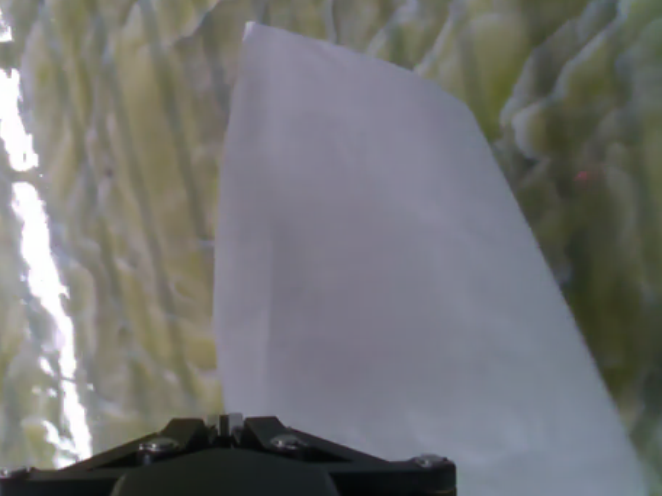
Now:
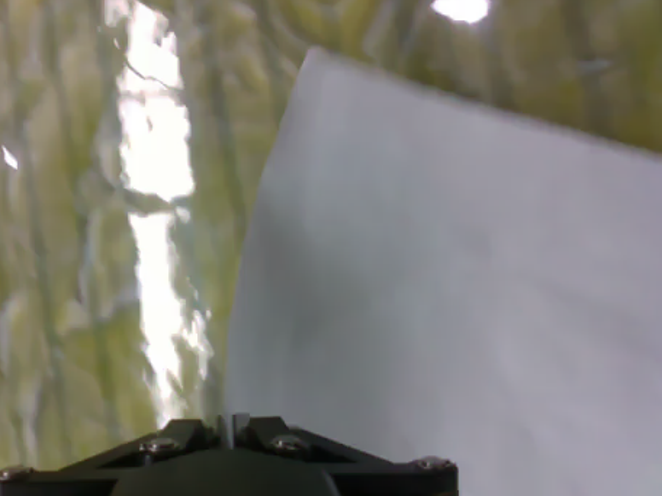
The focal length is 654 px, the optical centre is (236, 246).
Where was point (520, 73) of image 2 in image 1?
[166, 245]
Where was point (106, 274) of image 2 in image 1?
out of view
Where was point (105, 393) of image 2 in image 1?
out of view
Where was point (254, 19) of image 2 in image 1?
out of view
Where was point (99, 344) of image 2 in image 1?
out of view
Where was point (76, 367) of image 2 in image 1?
out of view
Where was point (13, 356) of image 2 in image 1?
out of view
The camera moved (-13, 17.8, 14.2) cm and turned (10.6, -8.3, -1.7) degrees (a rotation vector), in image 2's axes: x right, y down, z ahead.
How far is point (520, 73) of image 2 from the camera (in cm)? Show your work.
In image 1: (166, 245)
Lens distortion: small
Without the rotation = (166, 245) rotated by (-10.6, 8.3, 1.7) degrees = (259, 367)
Shift in y = 367 − 73 = 294 px
Pixels from centre = 367 − 246 = 121 px
Depth = (focal length × move down − pixels from centre × move ahead) / shift = (654 × 17.8 − 121 × 14.2) / 294 = (11641.2 − 1718.2) / 294 = 9923 / 294 = 33.8 cm
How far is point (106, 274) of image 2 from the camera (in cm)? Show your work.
In image 1: out of view, so can't triangulate
Estimated depth ≈ 44.9 cm
